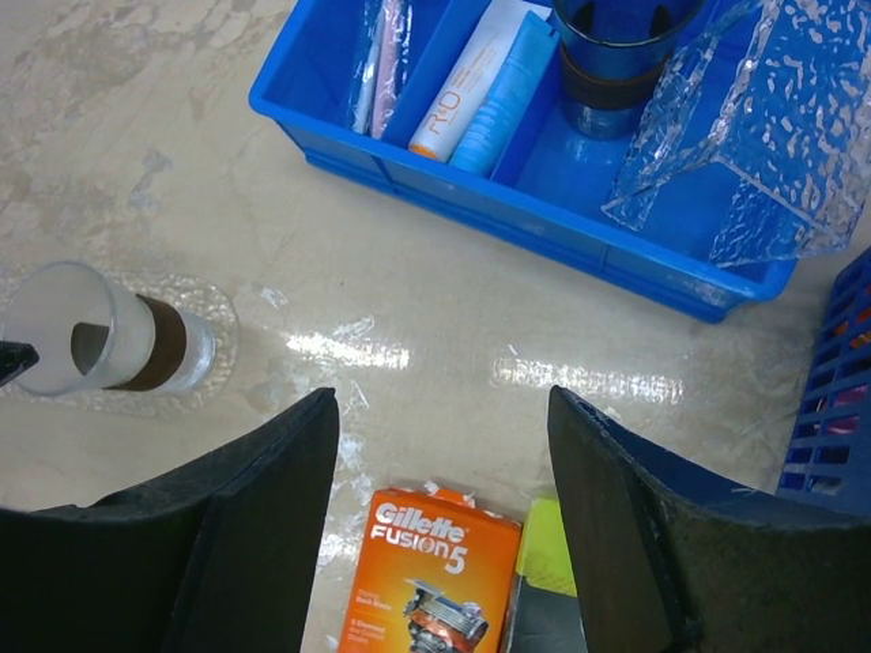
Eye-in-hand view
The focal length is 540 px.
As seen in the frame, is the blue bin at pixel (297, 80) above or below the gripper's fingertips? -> The blue bin at pixel (297, 80) appears above the gripper's fingertips in the frame.
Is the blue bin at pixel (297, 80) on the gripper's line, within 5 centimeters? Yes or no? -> no
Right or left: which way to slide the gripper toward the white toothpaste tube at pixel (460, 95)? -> Looks like right.
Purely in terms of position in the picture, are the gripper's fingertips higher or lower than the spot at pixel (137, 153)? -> In the picture, the gripper's fingertips appear lower than the spot at pixel (137, 153).
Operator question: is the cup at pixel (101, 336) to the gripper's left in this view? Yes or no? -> yes
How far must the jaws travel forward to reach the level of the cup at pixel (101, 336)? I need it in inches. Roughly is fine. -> Estimated 5 inches.
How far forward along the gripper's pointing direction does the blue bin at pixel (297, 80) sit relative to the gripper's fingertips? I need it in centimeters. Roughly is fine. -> 30 centimeters ahead.
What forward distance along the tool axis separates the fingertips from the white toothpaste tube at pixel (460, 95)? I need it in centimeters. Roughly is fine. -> The white toothpaste tube at pixel (460, 95): 30 centimeters.
